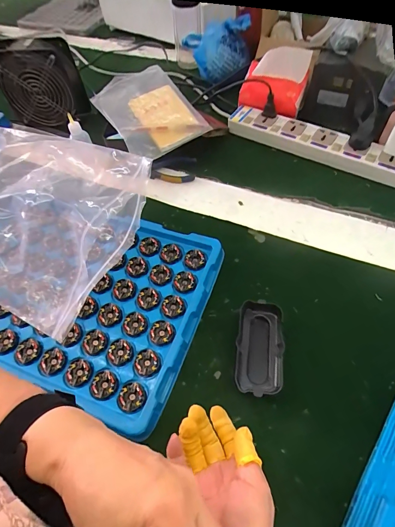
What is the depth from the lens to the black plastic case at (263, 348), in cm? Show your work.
Edges: (262, 302), (258, 397)
Actual size across the line of sight ≈ 11.5 cm
Apparent size = √((262 − 258)² + (397 − 302)²) = 95 px
Focal length ≈ 310 px
Depth = focal length × actual size / apparent size = 310 × 11.5 / 95 = 37.5 cm
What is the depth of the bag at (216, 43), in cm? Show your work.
Edges: (182, 47), (249, 15)
Actual size across the line of sight ≈ 17.3 cm
Apparent size = √((249 − 182)² + (47 − 15)²) = 74 px
Depth = focal length × actual size / apparent size = 310 × 17.3 / 74 = 72.5 cm
